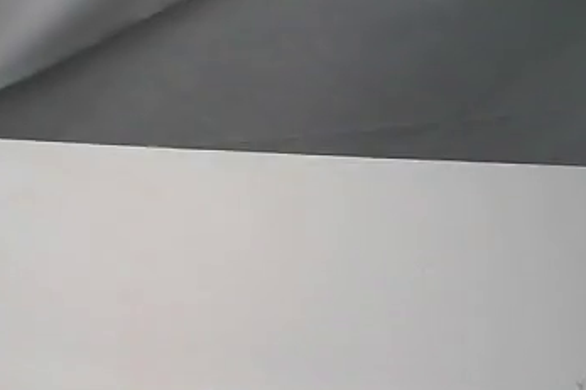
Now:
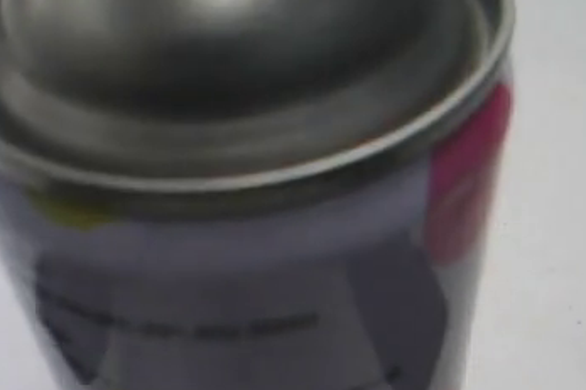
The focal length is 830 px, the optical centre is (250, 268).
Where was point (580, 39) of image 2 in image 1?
[440, 365]
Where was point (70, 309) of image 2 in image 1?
out of view
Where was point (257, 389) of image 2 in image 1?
out of view
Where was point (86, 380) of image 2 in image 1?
out of view
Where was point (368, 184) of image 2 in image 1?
out of view
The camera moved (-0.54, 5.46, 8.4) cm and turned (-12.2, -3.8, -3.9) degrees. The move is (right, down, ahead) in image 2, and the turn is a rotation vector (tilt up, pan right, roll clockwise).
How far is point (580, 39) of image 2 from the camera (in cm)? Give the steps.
Match in image 1: (440, 365)
Lens distortion: small
Corrected for the turn = (440, 365) rotated by (12.2, 3.8, 3.9) degrees = (497, 203)
Disparity in y = 203 - 39 = 164 px
Pixels from centre = 203 - 268 = -65 px
Depth = (focal length * move down - pixels from centre * move ahead) / disparity = (830 * 5.46 - (-65) * 8.4) / 164 = (4531.8 - (-546)) / 164 = 5077.8 / 164 = 31.0 cm
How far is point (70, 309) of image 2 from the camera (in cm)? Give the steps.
Match in image 1: out of view, so can't triangulate
Depth ≈ 8.4 cm
